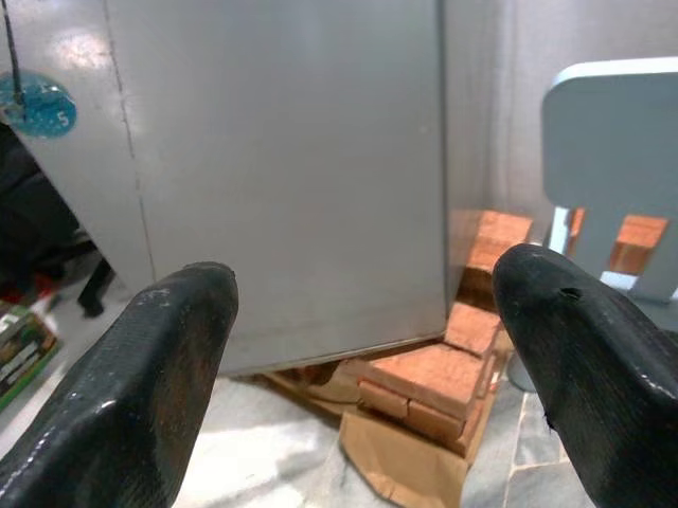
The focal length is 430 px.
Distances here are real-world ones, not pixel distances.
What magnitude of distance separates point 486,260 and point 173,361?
0.825 meters

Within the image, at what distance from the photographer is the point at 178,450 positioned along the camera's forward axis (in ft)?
0.233

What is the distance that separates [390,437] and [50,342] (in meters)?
0.944

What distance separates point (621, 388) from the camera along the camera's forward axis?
6.1cm

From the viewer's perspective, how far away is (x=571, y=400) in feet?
0.239

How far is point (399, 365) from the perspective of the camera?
734 mm

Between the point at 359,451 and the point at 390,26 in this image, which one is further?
the point at 359,451

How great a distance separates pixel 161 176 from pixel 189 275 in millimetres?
458

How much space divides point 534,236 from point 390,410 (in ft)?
1.608

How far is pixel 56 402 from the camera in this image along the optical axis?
5.6 cm

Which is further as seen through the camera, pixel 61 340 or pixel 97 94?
pixel 61 340

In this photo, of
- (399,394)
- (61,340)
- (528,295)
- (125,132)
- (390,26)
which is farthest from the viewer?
(61,340)

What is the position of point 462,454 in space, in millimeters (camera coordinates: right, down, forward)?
(207, 355, 746)

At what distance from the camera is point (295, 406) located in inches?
35.77

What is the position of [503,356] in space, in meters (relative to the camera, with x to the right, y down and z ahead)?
(0.315, 0.207, 0.846)

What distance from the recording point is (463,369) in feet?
2.312

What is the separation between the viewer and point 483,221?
0.913 metres

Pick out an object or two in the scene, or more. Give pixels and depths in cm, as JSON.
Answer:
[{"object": "bricks", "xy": [424, 382], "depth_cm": 70.5}]
